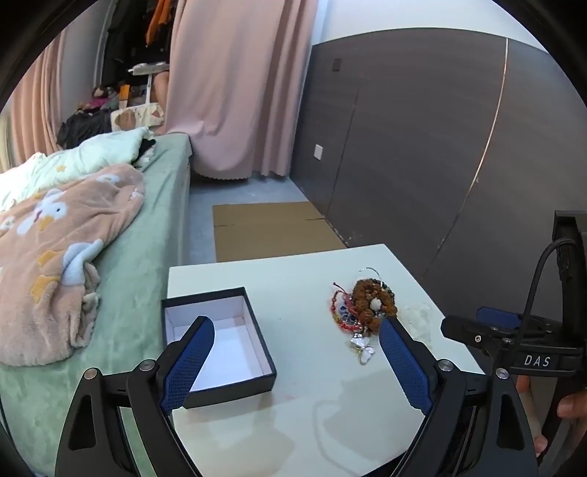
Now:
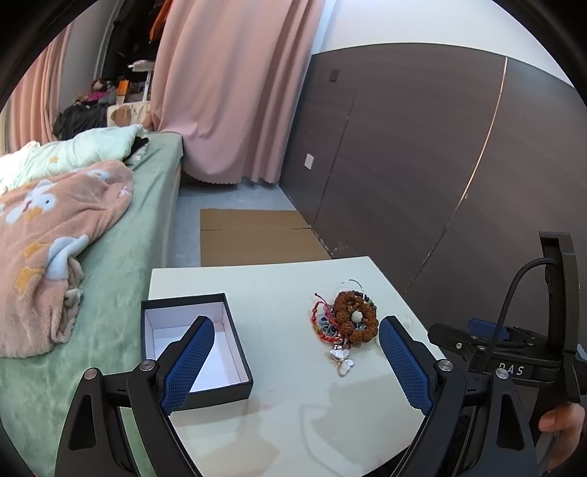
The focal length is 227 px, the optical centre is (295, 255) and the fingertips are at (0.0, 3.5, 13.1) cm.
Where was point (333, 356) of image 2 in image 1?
[354, 344]
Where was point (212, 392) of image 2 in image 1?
[233, 386]
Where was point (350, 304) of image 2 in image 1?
[368, 292]
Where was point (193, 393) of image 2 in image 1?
[213, 389]
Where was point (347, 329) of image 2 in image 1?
[367, 317]
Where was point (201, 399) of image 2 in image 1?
[223, 393]
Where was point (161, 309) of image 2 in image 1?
[181, 306]
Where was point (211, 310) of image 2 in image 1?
[231, 305]
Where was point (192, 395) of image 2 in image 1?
[212, 390]
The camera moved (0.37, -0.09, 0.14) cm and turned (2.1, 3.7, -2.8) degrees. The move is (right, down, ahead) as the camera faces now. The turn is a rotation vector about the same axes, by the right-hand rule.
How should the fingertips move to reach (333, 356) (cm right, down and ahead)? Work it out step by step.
Match in image 1: (354, 344)
Lens distortion: small
Without the rotation = (354, 344) rotated by (-2.1, -3.7, 2.8) degrees = (335, 355)
Parallax in x = 335 - 333 = 2 px, too small to triangulate
Depth by eye ≈ 27.5 cm
Right of the camera ≈ 5.0 cm
Down from the camera ≈ 13.4 cm
From the fingertips = (right, down, depth) - fingertips = (5.0, 13.4, 27.5) - (0.0, 3.5, 13.1) = (5.0, 9.9, 14.4) cm
Would the fingertips close on that exact spot? no
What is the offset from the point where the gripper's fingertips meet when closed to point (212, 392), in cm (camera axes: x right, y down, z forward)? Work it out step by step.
Match in image 1: (233, 386)
Lens distortion: too large to triangulate
Depth by eye ≈ 16.2 cm
Right of the camera ≈ -7.3 cm
Down from the camera ≈ 12.1 cm
From the fingertips = (right, down, depth) - fingertips = (-7.3, 12.1, 16.2) - (0.0, 3.5, 13.1) = (-7.3, 8.6, 3.1) cm
Would the fingertips close on that exact spot? no
